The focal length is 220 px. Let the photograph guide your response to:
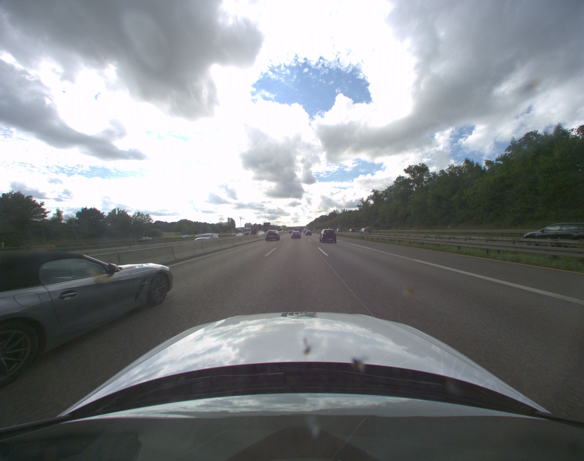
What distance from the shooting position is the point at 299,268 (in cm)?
868

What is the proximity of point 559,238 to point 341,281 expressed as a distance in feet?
54.2

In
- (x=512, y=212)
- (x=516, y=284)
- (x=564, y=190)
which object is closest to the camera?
(x=516, y=284)

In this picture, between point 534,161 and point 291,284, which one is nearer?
point 291,284

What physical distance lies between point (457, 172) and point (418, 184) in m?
27.4

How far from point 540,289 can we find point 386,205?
225 feet

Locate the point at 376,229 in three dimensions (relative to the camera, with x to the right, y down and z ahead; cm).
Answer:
(2422, -5, 6584)

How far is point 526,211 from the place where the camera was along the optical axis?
82.5ft

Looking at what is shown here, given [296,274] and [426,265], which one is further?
[426,265]

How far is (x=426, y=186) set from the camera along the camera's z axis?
2249 inches

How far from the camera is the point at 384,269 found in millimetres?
8208

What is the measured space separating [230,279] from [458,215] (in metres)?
41.3

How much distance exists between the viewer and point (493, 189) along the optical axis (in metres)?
29.9

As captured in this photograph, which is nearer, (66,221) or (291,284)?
(291,284)

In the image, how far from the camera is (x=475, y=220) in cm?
3171

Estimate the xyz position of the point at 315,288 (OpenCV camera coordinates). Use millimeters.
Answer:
(494, 1519, 5647)

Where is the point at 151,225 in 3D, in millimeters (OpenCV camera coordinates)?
(-46202, -1263, 69824)

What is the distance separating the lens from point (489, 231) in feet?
87.2

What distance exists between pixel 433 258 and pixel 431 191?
48.5m

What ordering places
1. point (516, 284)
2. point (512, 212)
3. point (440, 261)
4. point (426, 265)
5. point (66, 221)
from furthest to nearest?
point (66, 221), point (512, 212), point (440, 261), point (426, 265), point (516, 284)

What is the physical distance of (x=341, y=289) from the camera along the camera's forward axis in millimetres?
5533

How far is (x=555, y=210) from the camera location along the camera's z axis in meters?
22.8

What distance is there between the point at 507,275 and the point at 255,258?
10.4 m
